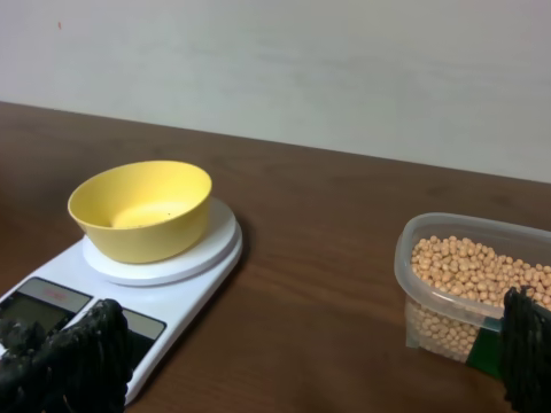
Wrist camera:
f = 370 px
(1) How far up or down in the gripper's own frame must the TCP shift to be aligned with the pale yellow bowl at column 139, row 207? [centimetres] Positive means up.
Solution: -8.4
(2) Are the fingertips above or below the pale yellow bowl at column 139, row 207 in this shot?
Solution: below
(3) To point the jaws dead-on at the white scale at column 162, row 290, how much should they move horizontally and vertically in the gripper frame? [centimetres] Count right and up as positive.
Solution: -12.1, -12.1
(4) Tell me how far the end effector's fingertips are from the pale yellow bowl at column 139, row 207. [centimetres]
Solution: 32.1
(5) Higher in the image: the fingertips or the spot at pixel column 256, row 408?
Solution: the fingertips
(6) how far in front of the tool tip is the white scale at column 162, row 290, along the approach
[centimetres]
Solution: 17.7
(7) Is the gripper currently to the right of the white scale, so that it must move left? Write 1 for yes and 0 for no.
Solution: 1
